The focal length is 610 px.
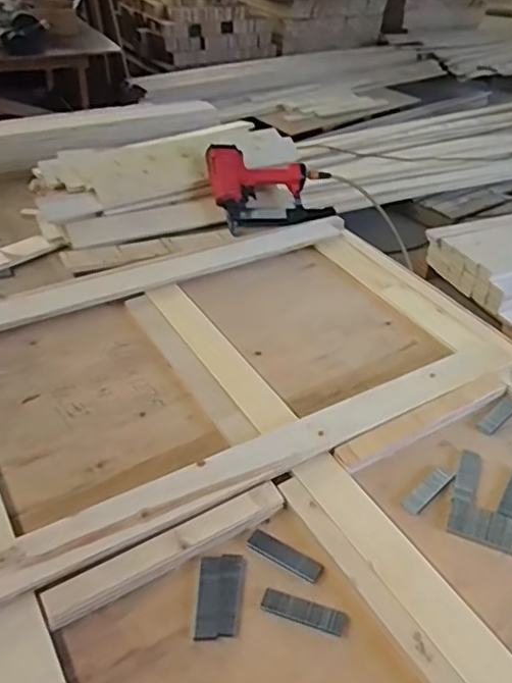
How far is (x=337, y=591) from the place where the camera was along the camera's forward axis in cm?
77.3

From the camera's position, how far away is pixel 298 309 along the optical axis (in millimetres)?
1238

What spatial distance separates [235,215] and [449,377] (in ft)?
2.342

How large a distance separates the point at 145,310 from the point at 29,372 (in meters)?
0.251

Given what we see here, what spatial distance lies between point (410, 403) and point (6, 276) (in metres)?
0.872

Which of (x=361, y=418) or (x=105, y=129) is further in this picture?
(x=105, y=129)

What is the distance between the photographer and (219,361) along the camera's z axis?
111.9 cm

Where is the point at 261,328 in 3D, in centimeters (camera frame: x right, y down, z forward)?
(1.3, -2.6, 119.0)

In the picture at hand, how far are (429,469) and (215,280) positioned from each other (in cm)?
60.5

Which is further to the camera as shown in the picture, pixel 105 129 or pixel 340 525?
pixel 105 129

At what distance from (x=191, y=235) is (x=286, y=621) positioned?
956mm

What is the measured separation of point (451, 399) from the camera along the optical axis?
103.4 cm

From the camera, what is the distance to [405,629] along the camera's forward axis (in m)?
0.730

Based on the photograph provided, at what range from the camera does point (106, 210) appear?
1420 millimetres

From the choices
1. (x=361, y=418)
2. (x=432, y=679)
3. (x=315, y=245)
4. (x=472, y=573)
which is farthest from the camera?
(x=315, y=245)

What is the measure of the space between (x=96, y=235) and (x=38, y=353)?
15.45 inches

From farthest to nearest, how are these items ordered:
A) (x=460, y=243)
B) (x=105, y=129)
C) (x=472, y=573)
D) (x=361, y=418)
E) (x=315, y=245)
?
(x=460, y=243) → (x=105, y=129) → (x=315, y=245) → (x=361, y=418) → (x=472, y=573)

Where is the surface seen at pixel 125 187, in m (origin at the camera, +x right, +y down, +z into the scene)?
(-0.303, -0.364, 1.451)

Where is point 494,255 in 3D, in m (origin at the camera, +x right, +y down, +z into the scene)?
(0.907, -0.329, 2.255)

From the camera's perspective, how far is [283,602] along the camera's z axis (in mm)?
764

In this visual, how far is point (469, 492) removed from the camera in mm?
892

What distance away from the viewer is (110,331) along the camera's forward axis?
1.168 m

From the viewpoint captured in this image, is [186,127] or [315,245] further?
[186,127]
